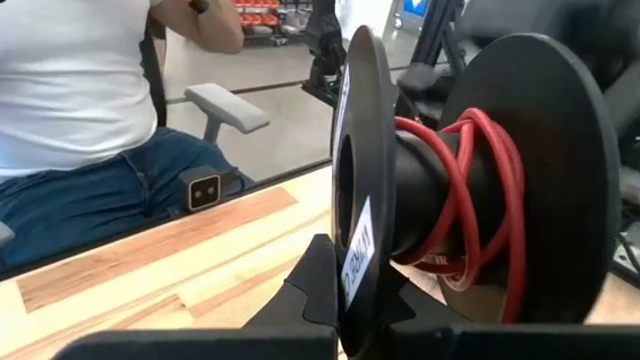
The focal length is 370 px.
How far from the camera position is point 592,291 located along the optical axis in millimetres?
75

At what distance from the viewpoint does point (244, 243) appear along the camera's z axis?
17.51 inches

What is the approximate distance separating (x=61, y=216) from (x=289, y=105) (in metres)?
2.287

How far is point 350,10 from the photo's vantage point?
418.8 centimetres

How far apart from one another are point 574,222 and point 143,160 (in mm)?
779

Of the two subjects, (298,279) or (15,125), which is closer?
(298,279)

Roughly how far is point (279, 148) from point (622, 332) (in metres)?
2.250

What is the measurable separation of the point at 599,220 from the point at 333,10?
0.770 meters

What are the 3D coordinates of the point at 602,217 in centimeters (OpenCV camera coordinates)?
(5.5, 0.7, 7.3)

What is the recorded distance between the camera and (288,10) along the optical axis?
373.6 centimetres

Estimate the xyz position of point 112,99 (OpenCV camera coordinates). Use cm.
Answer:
(-39.3, -15.4, 67.7)

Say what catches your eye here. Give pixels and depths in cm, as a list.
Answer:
- seated person [68, 110]: 62.5 cm
- black spool [476, 189]: 10.1 cm

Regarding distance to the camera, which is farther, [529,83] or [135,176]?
[135,176]

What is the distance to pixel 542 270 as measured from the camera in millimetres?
87

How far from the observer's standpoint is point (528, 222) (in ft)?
0.306

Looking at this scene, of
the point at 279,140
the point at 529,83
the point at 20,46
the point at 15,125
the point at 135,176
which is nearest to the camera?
the point at 529,83

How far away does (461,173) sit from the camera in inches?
3.79

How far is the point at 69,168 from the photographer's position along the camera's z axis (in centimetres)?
65.7
